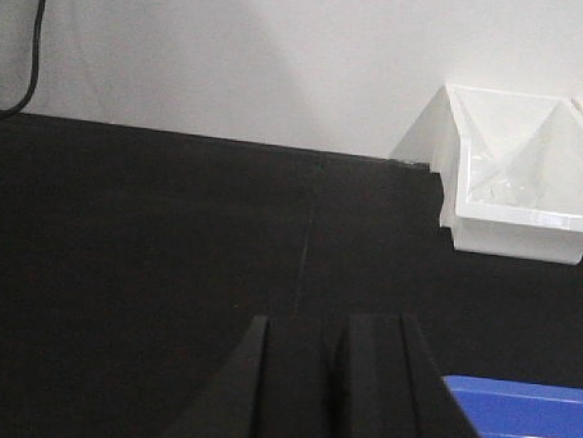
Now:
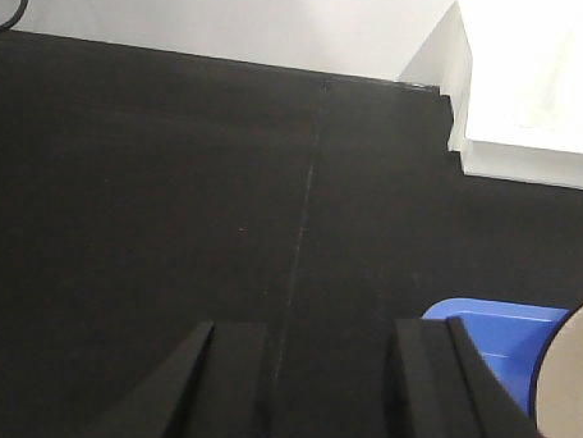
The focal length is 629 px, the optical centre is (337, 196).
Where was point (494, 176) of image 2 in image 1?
[484, 251]
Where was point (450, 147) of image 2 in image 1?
[441, 223]
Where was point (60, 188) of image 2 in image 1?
[60, 267]
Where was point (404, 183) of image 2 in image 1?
[397, 259]
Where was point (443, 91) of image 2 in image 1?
[433, 168]
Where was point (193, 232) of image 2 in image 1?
[190, 309]
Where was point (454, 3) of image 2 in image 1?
[441, 87]
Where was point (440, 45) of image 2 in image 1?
[429, 125]
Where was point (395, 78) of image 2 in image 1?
[387, 156]
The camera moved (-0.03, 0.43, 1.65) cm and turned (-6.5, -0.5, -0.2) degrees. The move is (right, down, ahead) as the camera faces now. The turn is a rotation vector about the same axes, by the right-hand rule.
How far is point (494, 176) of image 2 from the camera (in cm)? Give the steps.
Same point in image 1: (484, 251)
Lens distortion: small
Without the rotation = (484, 251) rotated by (6.5, 0.5, 0.2) degrees = (489, 180)
Disparity in x = 489 - 494 = -5 px, too small to triangulate
Estimated depth ≈ 62.2 cm
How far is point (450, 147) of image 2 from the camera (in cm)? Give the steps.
Same point in image 1: (441, 223)
Lens distortion: small
Without the rotation = (441, 223) rotated by (6.5, 0.5, 0.2) degrees = (447, 152)
Disparity in y = 152 - 147 = 5 px, too small to triangulate
Estimated depth ≈ 66.0 cm
